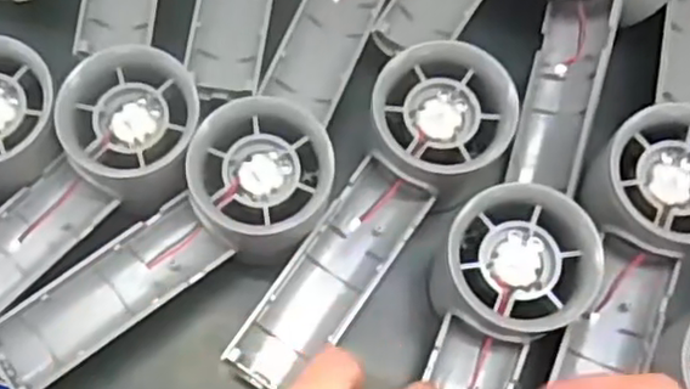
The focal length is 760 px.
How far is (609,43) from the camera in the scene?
0.338m

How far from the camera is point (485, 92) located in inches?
12.54

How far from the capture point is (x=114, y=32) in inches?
13.57

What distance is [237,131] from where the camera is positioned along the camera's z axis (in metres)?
0.306

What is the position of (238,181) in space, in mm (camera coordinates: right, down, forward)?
(-44, -5, 304)

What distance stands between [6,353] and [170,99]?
124mm

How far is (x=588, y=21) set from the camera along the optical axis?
34.3 cm

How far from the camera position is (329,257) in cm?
31.9

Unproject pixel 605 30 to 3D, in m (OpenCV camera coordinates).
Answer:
(0.110, -0.069, 0.340)

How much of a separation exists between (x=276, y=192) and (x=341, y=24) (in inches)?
3.79

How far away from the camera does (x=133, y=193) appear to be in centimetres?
31.0

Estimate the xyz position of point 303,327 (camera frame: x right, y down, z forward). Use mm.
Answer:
(-18, 56, 313)

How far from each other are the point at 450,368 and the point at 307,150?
0.344 ft

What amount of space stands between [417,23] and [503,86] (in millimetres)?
63

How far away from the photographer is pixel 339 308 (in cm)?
31.4

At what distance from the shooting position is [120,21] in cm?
34.8
